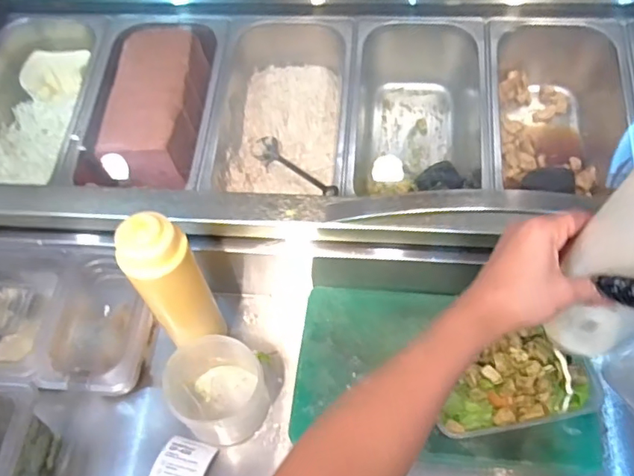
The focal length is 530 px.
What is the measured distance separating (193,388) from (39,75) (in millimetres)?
518

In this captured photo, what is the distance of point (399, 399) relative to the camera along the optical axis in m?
0.32

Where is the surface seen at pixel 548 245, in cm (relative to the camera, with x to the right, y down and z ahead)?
(16.8, 0.7, 38.4)

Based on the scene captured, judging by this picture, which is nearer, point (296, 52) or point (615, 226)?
point (615, 226)

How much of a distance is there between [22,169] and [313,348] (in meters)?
0.47

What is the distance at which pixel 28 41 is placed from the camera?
0.83 metres

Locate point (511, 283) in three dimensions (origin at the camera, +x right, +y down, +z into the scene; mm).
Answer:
(140, 34, 378)

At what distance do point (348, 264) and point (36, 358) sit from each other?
0.37 meters

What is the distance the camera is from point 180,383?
566 mm

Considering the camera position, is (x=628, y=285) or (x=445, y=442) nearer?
(x=628, y=285)

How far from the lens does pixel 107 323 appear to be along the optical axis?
651 millimetres

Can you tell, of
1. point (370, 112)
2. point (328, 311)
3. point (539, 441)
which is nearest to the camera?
point (539, 441)

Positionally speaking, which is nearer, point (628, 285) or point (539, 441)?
point (628, 285)

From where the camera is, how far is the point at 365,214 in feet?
1.88

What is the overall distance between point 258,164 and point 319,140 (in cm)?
9.1

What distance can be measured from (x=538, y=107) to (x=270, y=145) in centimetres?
39.0

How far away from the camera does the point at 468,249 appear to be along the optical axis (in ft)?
1.89

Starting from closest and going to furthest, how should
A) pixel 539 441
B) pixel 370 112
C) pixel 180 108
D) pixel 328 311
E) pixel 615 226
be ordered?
pixel 615 226
pixel 539 441
pixel 328 311
pixel 180 108
pixel 370 112

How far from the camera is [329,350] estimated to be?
60.8 centimetres

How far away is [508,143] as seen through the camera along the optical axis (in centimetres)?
75.6

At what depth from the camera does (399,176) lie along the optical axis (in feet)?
2.42

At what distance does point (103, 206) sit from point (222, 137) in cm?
18.1

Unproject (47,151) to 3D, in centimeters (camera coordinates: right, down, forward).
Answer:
(-37.6, -11.5, 76.2)
